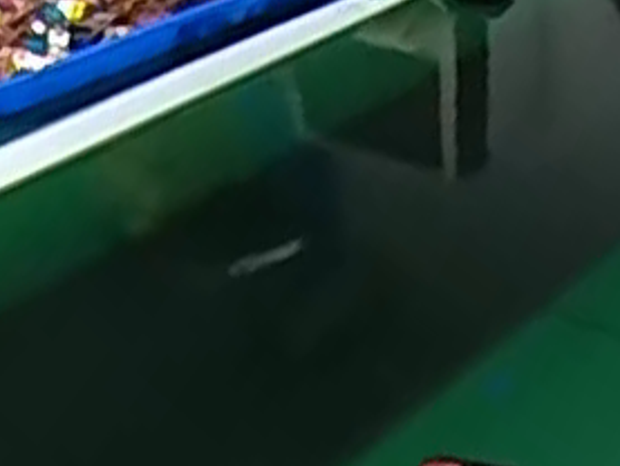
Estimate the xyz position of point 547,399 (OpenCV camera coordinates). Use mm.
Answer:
(94, 66, 504)

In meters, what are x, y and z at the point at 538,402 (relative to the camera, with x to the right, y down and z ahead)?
(0.090, 0.067, 0.502)

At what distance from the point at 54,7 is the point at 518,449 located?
55.3 centimetres

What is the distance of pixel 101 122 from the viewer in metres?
0.759

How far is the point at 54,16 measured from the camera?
2.947 feet

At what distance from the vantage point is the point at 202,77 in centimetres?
82.7

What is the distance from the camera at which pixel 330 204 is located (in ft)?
7.130

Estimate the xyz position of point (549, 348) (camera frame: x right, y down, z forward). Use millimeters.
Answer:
(101, 49, 534)

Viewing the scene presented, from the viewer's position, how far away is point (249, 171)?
60.44 inches

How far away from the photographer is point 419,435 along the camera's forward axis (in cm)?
47.6

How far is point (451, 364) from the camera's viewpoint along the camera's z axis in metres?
2.184

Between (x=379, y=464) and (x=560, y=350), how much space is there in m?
0.109

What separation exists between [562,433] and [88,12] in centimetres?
53.1

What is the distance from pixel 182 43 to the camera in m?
0.869

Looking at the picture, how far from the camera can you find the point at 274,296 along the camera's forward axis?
6.931ft
